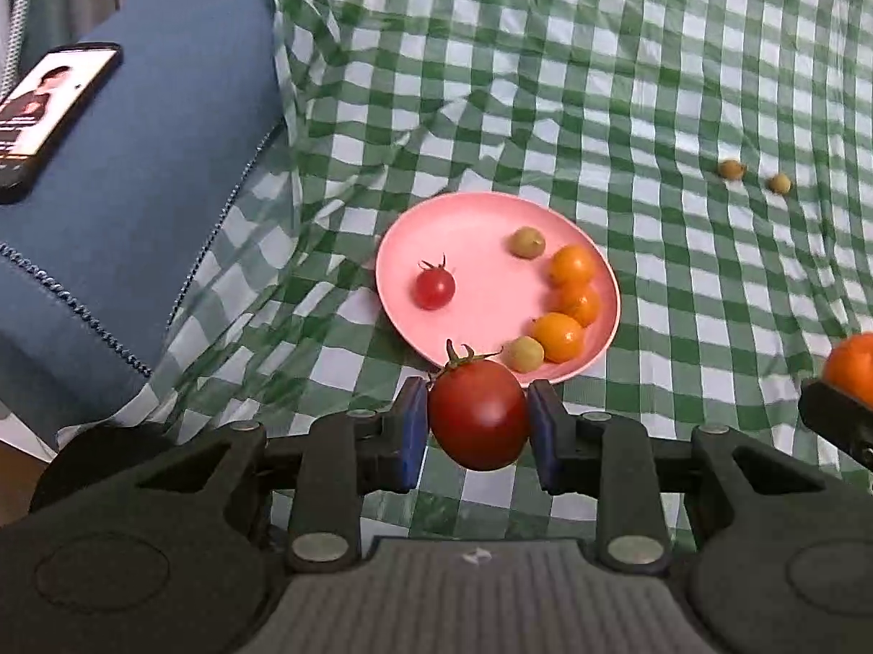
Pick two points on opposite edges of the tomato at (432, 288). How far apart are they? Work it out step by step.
Real size ~ 3.7 cm
Edges: (426, 262), (438, 309)
Apparent size = sqrt((438 - 426)**2 + (309 - 262)**2) = 49 px
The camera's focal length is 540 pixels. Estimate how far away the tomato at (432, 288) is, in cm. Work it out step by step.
Distance from the camera = focal length * real size / apparent size = 540 * 3.7 / 49 = 40.8 cm
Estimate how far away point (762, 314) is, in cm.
47.5
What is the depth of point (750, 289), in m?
0.495
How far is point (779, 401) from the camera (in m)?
0.400
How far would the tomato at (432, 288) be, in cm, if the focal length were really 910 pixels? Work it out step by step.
Distance from the camera = focal length * real size / apparent size = 910 * 3.7 / 49 = 68.7 cm
